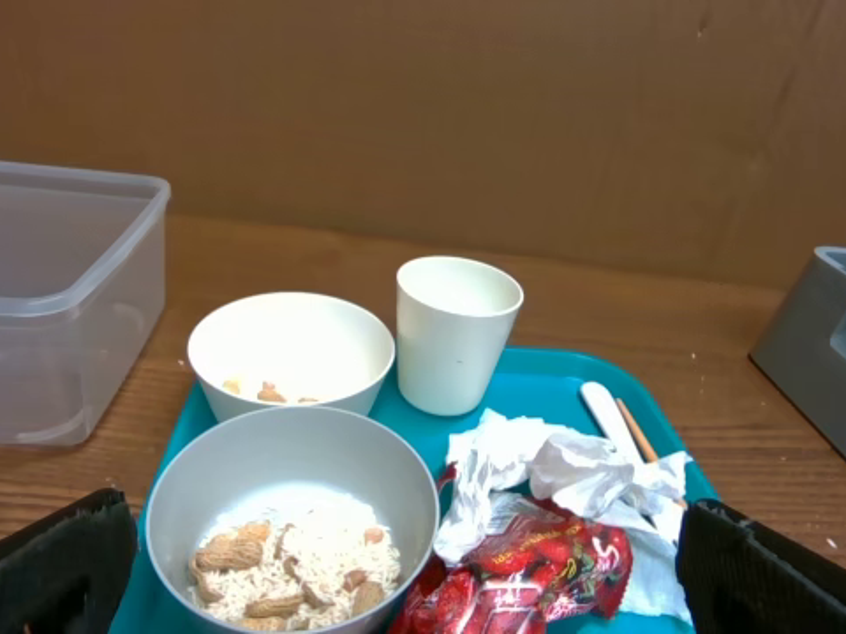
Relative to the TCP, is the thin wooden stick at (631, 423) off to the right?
Yes.
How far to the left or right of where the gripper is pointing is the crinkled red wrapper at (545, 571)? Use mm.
Probably 52 millimetres to the right.
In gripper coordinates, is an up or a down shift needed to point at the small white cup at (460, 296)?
For pointing at the small white cup at (460, 296), the required vertical shift in the tool frame is down.
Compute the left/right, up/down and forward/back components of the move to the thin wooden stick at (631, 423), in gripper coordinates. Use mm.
Move the gripper 149 millimetres to the right, 158 millimetres down and 241 millimetres forward.
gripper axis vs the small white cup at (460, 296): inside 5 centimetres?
No.
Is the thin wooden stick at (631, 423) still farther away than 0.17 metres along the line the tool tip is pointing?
Yes.
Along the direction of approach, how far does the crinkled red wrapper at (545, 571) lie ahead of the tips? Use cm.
7.9 centimetres from the fingertips.
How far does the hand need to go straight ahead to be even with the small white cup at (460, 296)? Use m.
0.278 metres forward.
